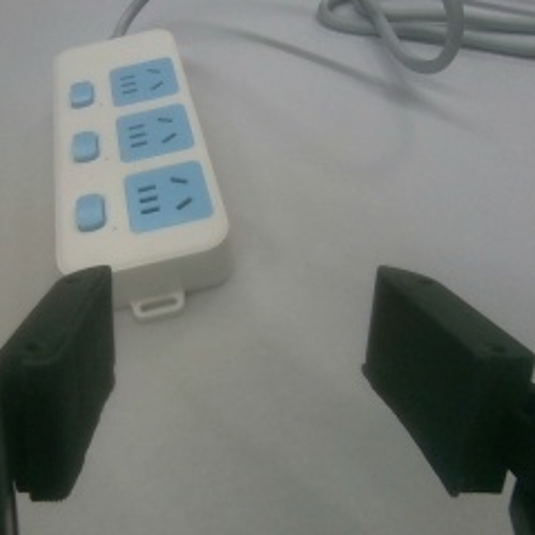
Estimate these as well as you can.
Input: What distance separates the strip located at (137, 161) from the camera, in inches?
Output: Its depth is about 8.6 in.
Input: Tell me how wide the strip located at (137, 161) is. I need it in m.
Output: I'd estimate 0.072 m.
